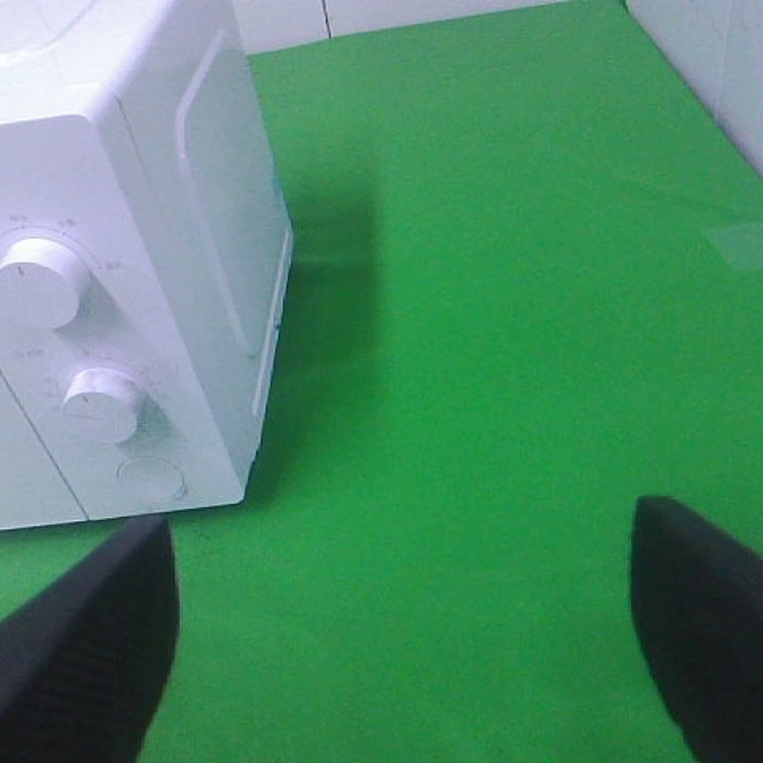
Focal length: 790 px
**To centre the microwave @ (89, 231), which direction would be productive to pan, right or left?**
Left.

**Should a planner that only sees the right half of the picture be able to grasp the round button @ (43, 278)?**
No.

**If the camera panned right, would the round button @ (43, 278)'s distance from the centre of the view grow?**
Yes.

